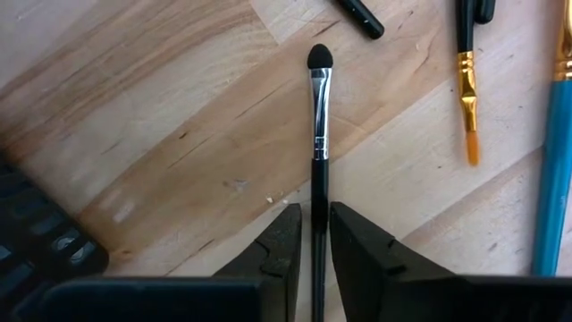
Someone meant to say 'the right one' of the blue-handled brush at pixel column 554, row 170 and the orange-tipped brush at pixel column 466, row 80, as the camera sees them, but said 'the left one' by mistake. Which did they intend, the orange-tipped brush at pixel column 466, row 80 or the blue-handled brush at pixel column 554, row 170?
The blue-handled brush.

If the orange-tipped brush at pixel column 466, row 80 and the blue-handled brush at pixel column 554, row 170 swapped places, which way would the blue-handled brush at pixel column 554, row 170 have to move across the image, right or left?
Left.

